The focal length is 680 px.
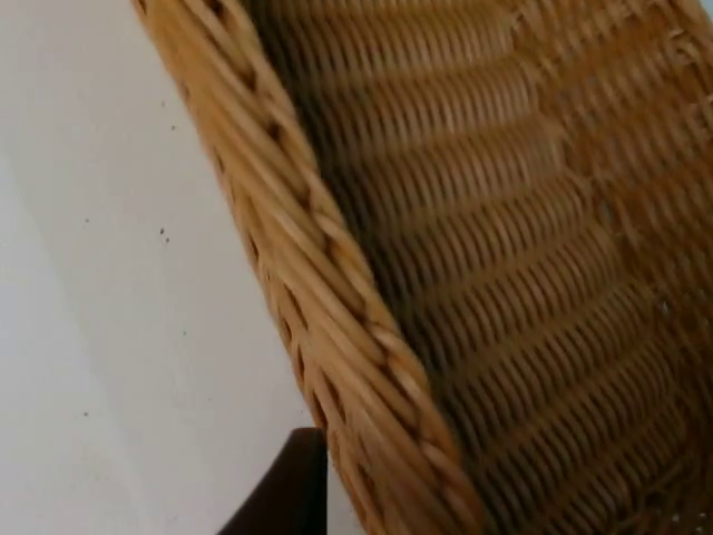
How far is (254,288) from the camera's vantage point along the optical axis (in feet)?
0.664

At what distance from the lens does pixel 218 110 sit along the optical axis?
0.479 feet

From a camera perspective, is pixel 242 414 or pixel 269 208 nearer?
pixel 269 208

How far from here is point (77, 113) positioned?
0.192 m

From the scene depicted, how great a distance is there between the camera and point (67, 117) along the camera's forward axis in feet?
0.622

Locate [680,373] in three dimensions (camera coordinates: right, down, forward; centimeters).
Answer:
(12.0, 3.5, 26.0)

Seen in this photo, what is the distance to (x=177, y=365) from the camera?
0.183 meters

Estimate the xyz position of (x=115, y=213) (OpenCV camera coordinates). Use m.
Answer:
(-0.067, -0.018, 0.188)

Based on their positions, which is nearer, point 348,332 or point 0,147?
point 348,332

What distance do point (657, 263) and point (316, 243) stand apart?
0.170m

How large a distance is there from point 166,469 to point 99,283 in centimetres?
5.1

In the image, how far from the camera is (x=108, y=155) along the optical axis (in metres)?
0.192

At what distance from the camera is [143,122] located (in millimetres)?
201

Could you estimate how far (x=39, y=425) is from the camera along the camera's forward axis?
0.529 feet

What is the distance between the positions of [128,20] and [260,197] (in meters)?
0.104

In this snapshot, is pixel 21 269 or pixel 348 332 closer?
pixel 348 332

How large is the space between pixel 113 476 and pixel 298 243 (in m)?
0.077

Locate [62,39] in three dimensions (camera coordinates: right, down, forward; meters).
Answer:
(-0.085, -0.069, 0.197)

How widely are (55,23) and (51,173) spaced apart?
0.048m

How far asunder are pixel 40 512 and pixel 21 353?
0.037 metres

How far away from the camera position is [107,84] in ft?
0.655
